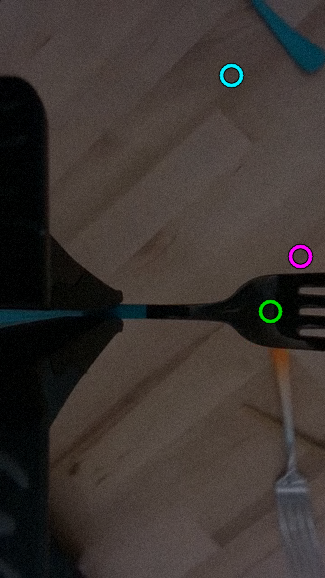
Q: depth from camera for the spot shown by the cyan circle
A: 22.9 cm.
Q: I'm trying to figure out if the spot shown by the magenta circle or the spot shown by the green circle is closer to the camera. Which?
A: The spot shown by the green circle is nearer.
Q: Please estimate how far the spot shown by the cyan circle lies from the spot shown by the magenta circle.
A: Looks like 15.3 cm.
